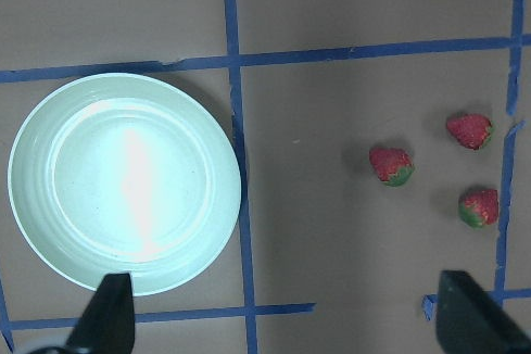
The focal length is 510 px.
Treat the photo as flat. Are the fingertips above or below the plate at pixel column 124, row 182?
In the photo, the fingertips are below the plate at pixel column 124, row 182.
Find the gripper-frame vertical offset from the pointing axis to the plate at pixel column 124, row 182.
Go 4.0 centimetres down.
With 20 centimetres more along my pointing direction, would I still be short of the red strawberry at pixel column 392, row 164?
Yep.
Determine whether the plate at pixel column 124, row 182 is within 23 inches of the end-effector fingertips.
Yep.
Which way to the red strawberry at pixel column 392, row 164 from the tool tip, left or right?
Pretty sure it's right.
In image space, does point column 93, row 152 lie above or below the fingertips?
In the photo, point column 93, row 152 is above the fingertips.
